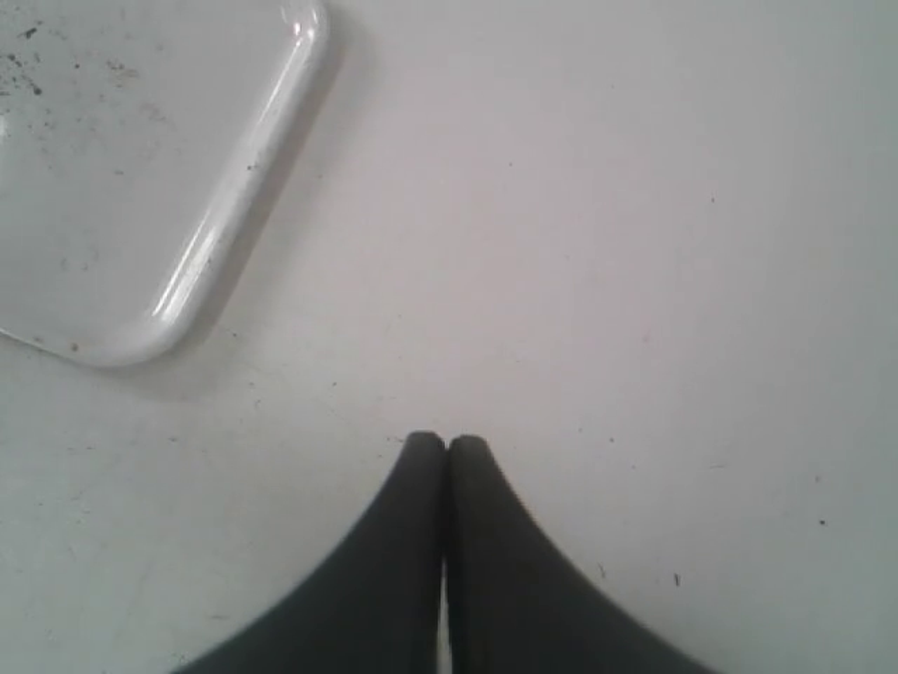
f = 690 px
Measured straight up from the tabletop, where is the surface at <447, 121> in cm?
0 cm
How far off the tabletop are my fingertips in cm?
17 cm
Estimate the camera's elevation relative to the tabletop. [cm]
30 cm
